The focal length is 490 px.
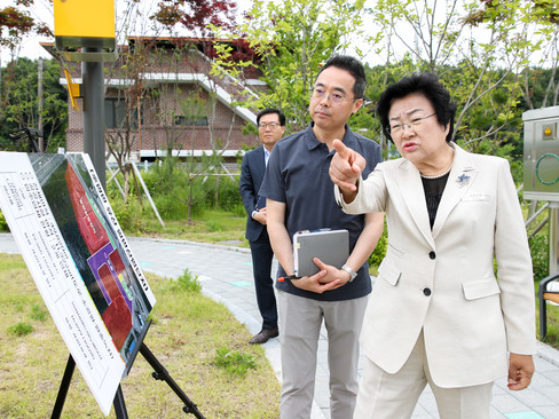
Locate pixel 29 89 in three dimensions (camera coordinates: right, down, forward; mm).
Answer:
(-9978, -4772, 19103)

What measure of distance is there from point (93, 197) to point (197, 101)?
10.2 meters

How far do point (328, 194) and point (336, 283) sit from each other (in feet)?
1.32

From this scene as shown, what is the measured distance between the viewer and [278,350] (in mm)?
3921

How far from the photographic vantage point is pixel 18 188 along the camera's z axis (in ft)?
4.91

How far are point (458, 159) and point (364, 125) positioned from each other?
582cm

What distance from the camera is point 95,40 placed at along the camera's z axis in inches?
114

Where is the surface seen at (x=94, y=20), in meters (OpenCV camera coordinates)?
(-1.09, -1.12, 2.84)

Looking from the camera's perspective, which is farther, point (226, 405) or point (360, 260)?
point (226, 405)

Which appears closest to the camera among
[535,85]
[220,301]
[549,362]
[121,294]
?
[121,294]

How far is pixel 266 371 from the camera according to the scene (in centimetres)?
351

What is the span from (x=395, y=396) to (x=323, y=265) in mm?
578

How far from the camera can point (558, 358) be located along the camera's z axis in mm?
3734

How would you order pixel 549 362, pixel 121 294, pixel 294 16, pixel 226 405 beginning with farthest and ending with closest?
pixel 294 16
pixel 549 362
pixel 226 405
pixel 121 294

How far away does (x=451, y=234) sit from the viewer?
5.51ft

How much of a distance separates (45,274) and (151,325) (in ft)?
10.3

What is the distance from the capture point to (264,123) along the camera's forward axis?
4169 mm

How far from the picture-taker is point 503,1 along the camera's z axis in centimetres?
562

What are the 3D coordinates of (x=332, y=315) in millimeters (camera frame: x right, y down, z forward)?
(246, 490, 2261)

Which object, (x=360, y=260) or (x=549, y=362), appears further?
(x=549, y=362)

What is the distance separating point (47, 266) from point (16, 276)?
5.66 metres

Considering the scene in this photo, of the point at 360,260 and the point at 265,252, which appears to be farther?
the point at 265,252

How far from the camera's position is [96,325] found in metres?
1.59
